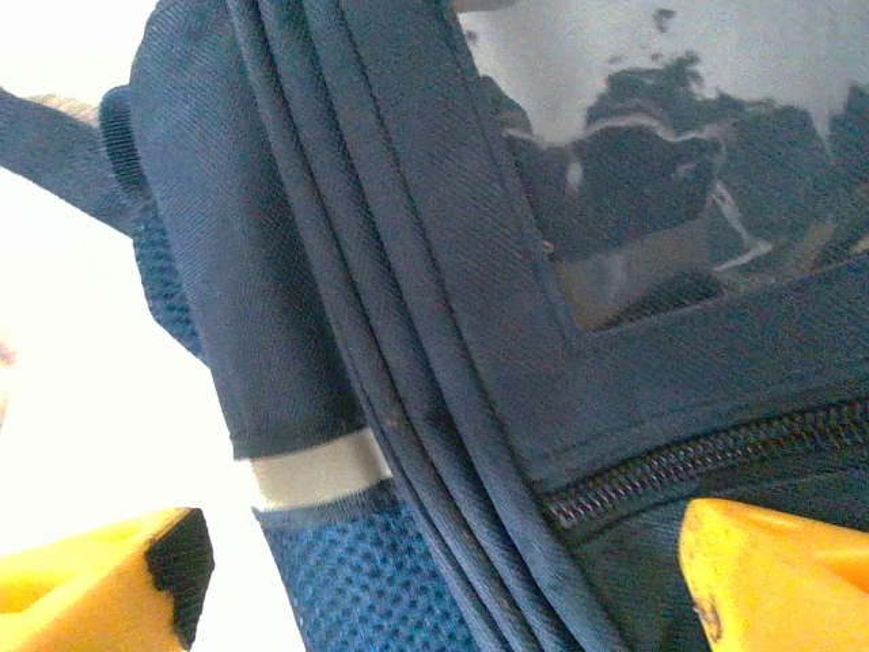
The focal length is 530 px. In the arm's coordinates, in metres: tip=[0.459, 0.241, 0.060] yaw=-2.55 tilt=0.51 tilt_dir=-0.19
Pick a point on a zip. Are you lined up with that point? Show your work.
Zip: pixel (837, 427)
Where the gripper would land: (459, 510)
Offset right in the image ≈ 0.063 m
Offset up in the image ≈ 0.018 m
Image right, in the arm's axes = (cos(yaw), sin(yaw)) = (cos(-2.55), sin(-2.55)) = (-0.830, -0.558)
Image up, in the arm's axes = (-sin(yaw), cos(yaw)) = (0.558, -0.830)
Move = offset right × image right + offset up × image up = 0.063 × (-0.830, -0.558) + 0.018 × (0.558, -0.830) = (-0.042, -0.050) m
New position = tip + move = (0.459, 0.241) + (-0.042, -0.050) = (0.417, 0.191) m
Length of the move = √((-0.042)² + (-0.050)²) = 0.065 m
Lined up (within 0.02 m)? 0.065 ≥ 0.02, so no
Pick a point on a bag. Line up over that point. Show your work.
Bag: pixel (577, 277)
Where the gripper would land: (459, 510)
Offset right in the image ≈ 0.020 m
Offset up in the image ≈ 0.043 m
Image right, in the arm's axes = (cos(yaw), sin(yaw)) = (cos(-2.55), sin(-2.55)) = (-0.830, -0.558)
Image up, in the arm's axes = (-sin(yaw), cos(yaw)) = (0.558, -0.830)
Move = offset right × image right + offset up × image up = 0.020 × (-0.830, -0.558) + 0.043 × (0.558, -0.830) = (0.007, -0.047) m
New position = tip + move = (0.459, 0.241) + (0.007, -0.047) = (0.466, 0.194) m
Length of the move = √(0.007² + (-0.047)²) = 0.048 m
Lined up to begin with (within 0.02 m)? 0.048 ≥ 0.02, so no
